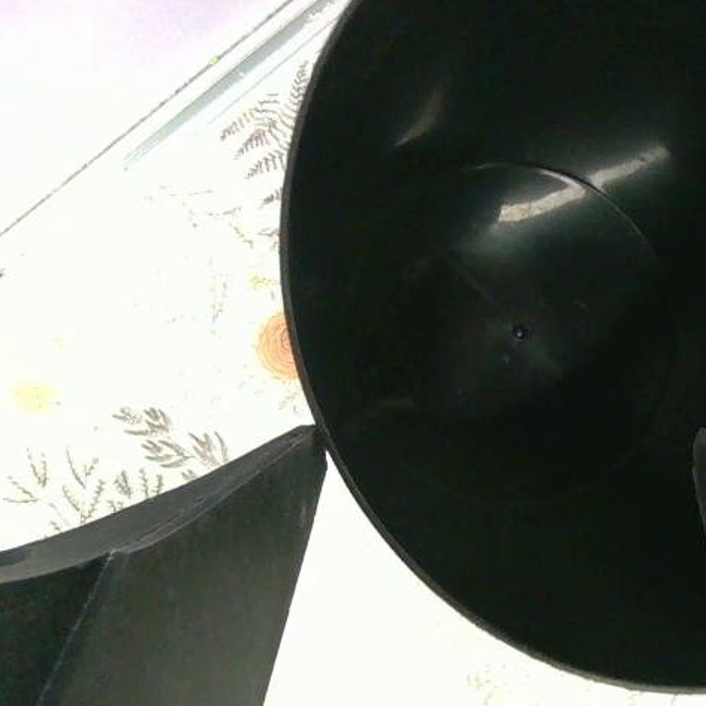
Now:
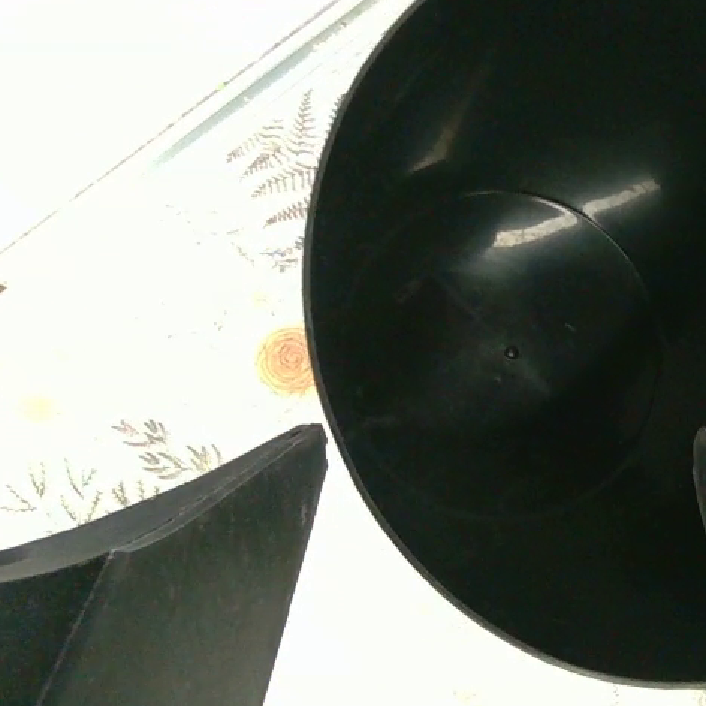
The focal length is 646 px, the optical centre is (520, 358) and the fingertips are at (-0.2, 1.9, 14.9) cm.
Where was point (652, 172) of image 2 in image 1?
[662, 139]
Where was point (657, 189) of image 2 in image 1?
[667, 156]
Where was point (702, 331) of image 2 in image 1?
out of view
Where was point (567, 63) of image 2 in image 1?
[567, 16]
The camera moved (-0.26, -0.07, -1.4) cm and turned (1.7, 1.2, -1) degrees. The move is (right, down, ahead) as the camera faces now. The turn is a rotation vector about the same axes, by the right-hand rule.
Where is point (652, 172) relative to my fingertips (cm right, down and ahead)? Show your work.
Match in image 1: (662, 139)
Lens distortion: small
With the camera's turn undone = (662, 139) rotated by (-1.7, -1.2, 1) degrees = (650, 163)
Disparity in y = 163 - 172 = -9 px, too small to triangulate
Depth by eye ≈ 29.9 cm
Right of the camera = (x - centre x) · depth / focal length = (652 - 520) · 29.9 / 646 = 6.1 cm
Down from the camera = (y - centre y) · depth / focal length = (172 - 358) · 29.9 / 646 = -8.6 cm
From the fingertips = (right, down, depth) - fingertips = (6.1, -8.6, 29.9) - (-0.2, 1.9, 14.9) = (6.3, -10.5, 15.0) cm
If I closed now, would that point be between the fingertips? no
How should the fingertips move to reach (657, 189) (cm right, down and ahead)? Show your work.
Match in image 1: (667, 156)
Lens distortion: small
With the camera's turn undone = (667, 156) rotated by (-1.7, -1.2, 1) degrees = (655, 180)
Disparity in y = 180 - 189 = -9 px, too small to triangulate
Depth by eye ≈ 30.4 cm
Right of the camera = (x - centre x) · depth / focal length = (657 - 520) · 30.4 / 646 = 6.4 cm
Down from the camera = (y - centre y) · depth / focal length = (189 - 358) · 30.4 / 646 = -8.0 cm
From the fingertips = (right, down, depth) - fingertips = (6.4, -8.0, 30.4) - (-0.2, 1.9, 14.9) = (6.6, -9.9, 15.5) cm
If I closed now, would that point be between the fingertips? no
